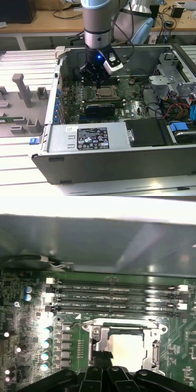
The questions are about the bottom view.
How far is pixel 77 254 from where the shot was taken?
0.420ft

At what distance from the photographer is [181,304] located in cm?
18.4

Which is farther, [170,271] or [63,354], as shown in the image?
[63,354]

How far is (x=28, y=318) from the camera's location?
0.627ft

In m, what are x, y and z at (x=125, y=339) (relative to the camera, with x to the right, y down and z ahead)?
(0.032, 0.052, 0.188)

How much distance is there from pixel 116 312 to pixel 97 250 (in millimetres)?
99

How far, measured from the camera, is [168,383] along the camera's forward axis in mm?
99

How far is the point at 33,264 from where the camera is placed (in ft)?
0.532

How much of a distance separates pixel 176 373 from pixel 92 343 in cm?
11.1

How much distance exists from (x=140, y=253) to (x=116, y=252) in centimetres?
1.7

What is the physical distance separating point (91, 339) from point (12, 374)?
0.321ft

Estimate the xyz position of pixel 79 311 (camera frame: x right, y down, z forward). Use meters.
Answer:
(-0.022, 0.021, 0.194)

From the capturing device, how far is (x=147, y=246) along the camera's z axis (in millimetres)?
101

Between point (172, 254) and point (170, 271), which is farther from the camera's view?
point (170, 271)

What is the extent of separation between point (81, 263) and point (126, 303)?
77 millimetres

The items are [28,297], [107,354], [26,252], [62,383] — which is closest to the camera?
[62,383]

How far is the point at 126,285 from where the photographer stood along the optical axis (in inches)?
7.76

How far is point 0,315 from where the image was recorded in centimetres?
18.9

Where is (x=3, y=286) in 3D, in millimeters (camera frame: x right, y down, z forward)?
(-115, -9, 190)

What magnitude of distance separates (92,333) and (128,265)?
3.52 inches

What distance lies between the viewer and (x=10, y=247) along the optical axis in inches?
4.60

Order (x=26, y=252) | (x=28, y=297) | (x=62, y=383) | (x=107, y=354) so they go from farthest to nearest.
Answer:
(x=28, y=297), (x=107, y=354), (x=26, y=252), (x=62, y=383)

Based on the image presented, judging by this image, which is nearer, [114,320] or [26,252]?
[26,252]
